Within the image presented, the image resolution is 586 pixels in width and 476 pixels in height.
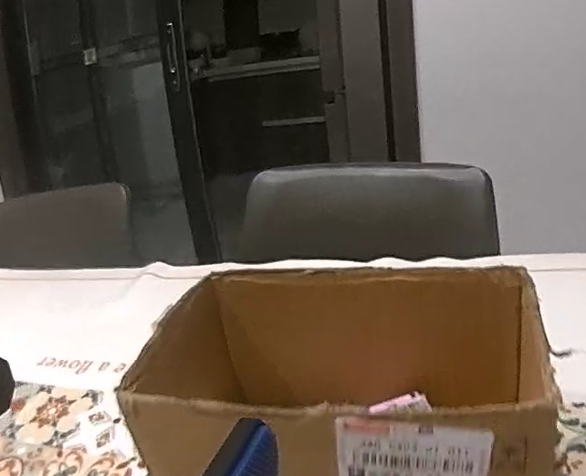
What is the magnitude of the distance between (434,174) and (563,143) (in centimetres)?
82.3

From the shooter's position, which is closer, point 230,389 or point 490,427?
point 490,427

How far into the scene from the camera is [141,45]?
1728mm

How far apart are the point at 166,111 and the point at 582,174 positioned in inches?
51.08

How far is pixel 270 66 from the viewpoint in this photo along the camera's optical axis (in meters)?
3.44

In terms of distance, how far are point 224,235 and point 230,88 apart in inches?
48.09

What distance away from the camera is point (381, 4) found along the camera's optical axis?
4.692 feet

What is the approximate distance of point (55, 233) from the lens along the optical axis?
942mm

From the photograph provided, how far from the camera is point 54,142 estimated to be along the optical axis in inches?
77.84

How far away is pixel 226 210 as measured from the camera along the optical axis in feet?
10.16

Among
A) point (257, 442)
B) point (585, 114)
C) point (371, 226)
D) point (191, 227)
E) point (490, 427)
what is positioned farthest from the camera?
point (191, 227)

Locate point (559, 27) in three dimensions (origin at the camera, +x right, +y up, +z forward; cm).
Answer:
(64.4, 54.9, 124.1)

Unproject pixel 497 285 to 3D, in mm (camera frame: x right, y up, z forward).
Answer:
(133, -31, 351)

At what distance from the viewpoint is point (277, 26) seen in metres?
3.58

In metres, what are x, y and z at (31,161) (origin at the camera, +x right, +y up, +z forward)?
(-1.037, 0.300, 2.021)

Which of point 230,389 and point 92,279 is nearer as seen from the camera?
point 230,389

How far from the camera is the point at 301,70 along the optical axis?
3.39 meters

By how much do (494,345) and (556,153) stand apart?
118.5cm

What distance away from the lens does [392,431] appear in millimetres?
243

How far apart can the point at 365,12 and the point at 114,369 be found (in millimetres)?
1251

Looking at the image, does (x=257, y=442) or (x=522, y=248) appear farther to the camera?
(x=522, y=248)

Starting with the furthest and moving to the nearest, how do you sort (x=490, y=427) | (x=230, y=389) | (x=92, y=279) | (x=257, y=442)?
(x=92, y=279), (x=230, y=389), (x=490, y=427), (x=257, y=442)

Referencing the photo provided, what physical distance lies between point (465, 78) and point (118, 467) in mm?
1254
